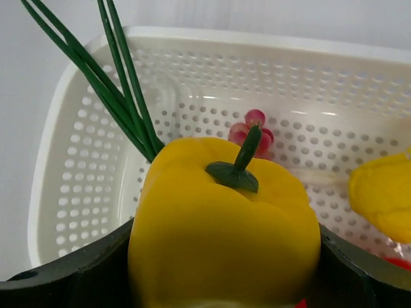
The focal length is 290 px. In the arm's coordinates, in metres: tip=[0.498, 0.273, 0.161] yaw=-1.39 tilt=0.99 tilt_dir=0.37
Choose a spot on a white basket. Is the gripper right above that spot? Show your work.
White basket: pixel (218, 37)
Where the gripper would land: (224, 219)
Gap right in the picture ~ -0.019 m
Gap up in the picture ~ 0.124 m
Picture right, in the arm's axes = (cos(yaw), sin(yaw)) = (cos(-1.39), sin(-1.39)) = (0.180, -0.984)
Picture up, in the arm's axes = (-sin(yaw), cos(yaw)) = (0.984, 0.180)
Move = gap right * picture right + gap up * picture up = -0.019 * (0.180, -0.984) + 0.124 * (0.984, 0.180) = (0.119, 0.041) m
Target = tip + move = (0.498, 0.273) + (0.119, 0.041) = (0.617, 0.314) m
Length of the move = sqrt(0.119**2 + 0.041**2) = 0.126 m
Lined up (within 0.02 m)? 0.126 >= 0.02, so no
